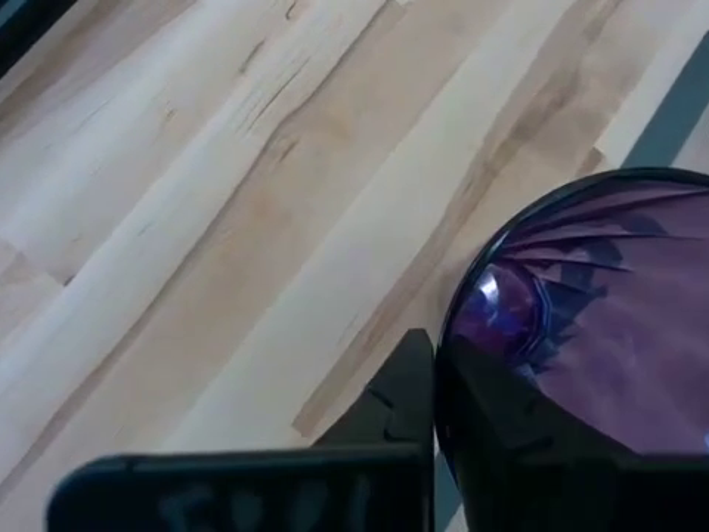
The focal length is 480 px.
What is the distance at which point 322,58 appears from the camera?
0.27 meters

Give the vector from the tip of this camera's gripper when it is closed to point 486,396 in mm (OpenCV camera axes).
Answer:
(0, 0, -35)

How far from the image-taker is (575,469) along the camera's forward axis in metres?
0.04

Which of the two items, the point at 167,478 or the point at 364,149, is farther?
the point at 364,149

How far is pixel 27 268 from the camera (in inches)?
9.98

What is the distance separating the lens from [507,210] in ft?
0.84

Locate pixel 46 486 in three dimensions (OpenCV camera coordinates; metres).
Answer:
(-0.147, 0.106, 0.241)

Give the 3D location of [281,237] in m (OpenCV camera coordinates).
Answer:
(-0.037, -0.015, 0.255)

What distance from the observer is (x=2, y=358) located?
0.25m

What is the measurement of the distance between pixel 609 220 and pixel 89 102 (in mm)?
262

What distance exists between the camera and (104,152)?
0.26 meters

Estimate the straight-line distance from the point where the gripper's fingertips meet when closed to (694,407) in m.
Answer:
0.07

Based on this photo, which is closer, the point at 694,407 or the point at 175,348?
the point at 694,407

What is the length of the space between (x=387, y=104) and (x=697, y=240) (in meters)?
0.18

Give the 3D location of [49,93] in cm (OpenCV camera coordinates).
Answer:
(-15.8, -9.0, 26.4)

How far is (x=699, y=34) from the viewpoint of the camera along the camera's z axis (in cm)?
26.9

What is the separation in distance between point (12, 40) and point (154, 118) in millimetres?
77

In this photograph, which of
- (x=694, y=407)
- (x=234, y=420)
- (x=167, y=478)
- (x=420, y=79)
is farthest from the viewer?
(x=420, y=79)

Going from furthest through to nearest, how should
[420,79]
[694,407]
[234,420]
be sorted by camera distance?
[420,79] → [234,420] → [694,407]

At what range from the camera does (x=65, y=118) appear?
0.862 feet

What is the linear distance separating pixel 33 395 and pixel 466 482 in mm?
241

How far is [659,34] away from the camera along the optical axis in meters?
0.27

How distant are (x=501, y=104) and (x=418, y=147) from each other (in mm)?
54

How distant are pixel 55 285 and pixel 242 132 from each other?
122mm

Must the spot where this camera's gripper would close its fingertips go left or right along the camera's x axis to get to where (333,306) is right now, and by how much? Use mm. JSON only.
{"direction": "left", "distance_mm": 31}

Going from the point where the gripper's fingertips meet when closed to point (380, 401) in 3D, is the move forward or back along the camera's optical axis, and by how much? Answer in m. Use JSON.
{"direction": "back", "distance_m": 0.036}
